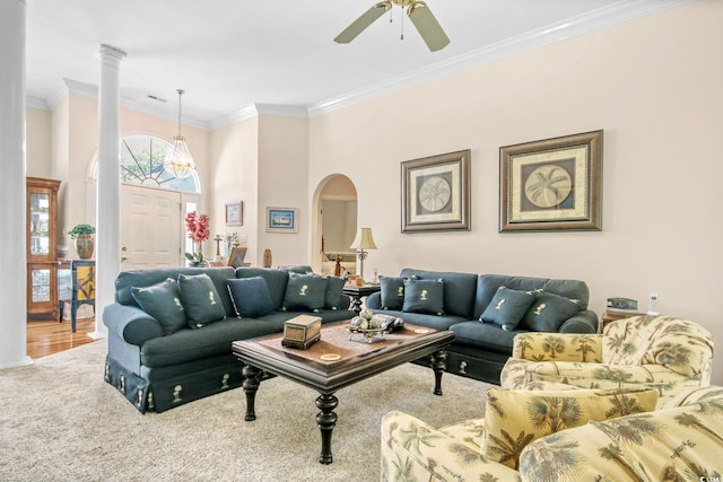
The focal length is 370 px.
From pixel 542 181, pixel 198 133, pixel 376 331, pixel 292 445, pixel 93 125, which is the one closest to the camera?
pixel 292 445

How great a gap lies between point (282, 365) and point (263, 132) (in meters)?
4.90

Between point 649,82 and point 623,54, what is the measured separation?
0.38m

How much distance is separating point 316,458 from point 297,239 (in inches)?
178

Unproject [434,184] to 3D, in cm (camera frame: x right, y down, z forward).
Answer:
(94, -73, 474)

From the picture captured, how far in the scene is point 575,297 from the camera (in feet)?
11.0

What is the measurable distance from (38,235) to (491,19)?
661 cm

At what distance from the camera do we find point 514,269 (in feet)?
13.5

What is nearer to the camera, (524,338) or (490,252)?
(524,338)

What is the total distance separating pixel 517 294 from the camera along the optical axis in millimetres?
3330

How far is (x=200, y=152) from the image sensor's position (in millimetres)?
7059

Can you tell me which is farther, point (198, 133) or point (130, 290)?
point (198, 133)

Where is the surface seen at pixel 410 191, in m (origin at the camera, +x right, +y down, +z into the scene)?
(0.66, -0.67, 4.98)

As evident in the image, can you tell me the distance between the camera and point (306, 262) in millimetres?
6289

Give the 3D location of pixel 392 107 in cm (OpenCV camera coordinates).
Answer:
(44, -188, 519)

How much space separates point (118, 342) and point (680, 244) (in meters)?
4.75

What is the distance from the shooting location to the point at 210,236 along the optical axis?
7.08 meters

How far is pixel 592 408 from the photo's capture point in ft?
3.16

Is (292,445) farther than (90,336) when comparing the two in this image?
No

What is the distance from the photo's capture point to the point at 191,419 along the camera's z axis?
2439 millimetres

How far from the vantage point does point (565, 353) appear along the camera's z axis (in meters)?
2.23

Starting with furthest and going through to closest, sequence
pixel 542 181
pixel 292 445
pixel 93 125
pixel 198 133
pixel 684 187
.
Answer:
pixel 198 133 → pixel 93 125 → pixel 542 181 → pixel 684 187 → pixel 292 445

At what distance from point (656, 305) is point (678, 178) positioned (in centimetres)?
111
